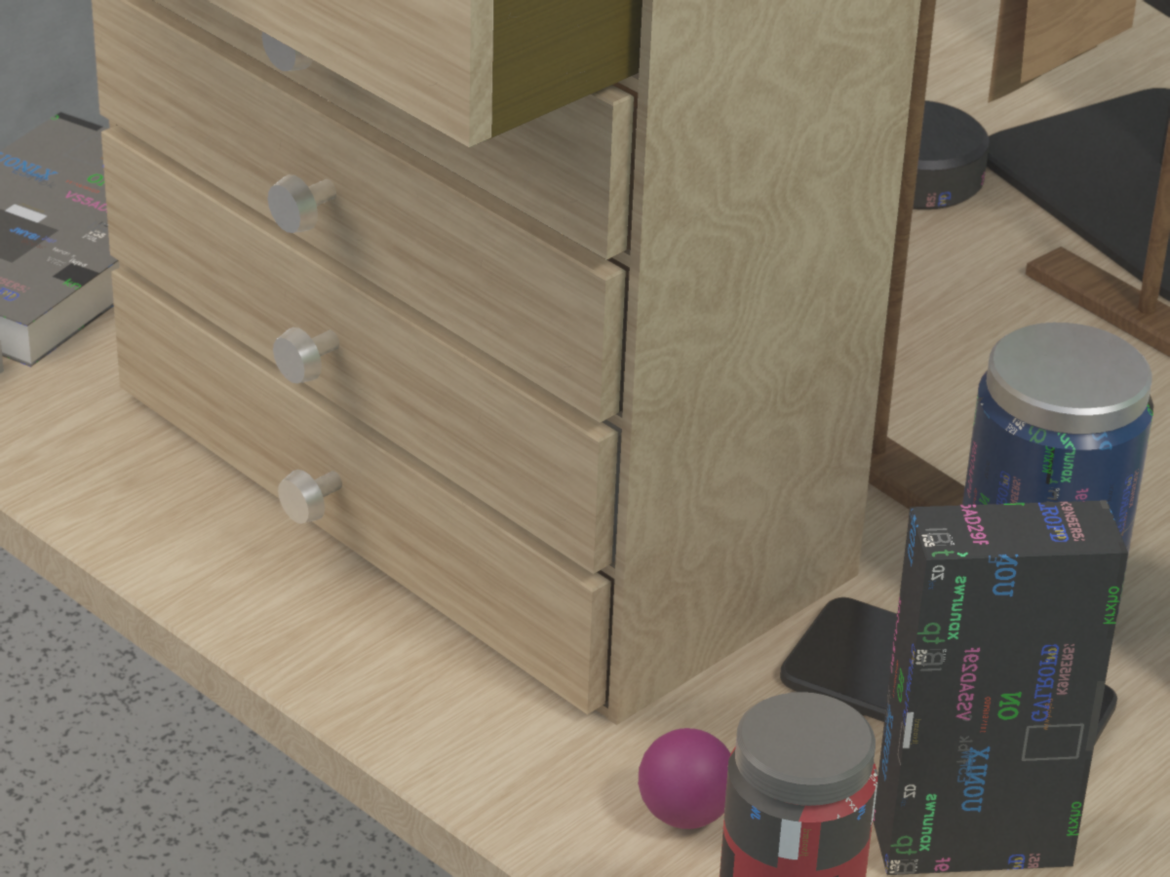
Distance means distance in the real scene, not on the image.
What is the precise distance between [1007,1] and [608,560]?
36.7 centimetres

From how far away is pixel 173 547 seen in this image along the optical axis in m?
1.52

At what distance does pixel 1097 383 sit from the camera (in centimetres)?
140.4

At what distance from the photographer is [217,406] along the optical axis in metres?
1.55

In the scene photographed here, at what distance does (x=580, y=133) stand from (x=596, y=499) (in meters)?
0.18

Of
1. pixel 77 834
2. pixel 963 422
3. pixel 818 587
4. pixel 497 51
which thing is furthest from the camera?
pixel 77 834

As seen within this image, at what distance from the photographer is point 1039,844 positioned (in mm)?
1338

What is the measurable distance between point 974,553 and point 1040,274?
1.782 feet

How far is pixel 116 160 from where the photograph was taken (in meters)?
1.53

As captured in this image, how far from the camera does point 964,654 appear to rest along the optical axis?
1267 mm

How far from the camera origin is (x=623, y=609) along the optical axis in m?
1.38

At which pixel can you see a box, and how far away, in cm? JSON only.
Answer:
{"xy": [996, 684], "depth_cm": 127.9}

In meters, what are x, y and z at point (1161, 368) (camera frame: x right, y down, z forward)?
(0.330, -0.040, 1.686)

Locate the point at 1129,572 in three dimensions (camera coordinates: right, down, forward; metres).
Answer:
(0.282, 0.070, 1.530)

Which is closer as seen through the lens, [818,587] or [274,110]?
[274,110]

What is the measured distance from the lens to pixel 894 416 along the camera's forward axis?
1638 millimetres

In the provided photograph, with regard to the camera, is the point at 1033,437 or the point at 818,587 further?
the point at 818,587

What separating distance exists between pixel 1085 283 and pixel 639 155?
567mm
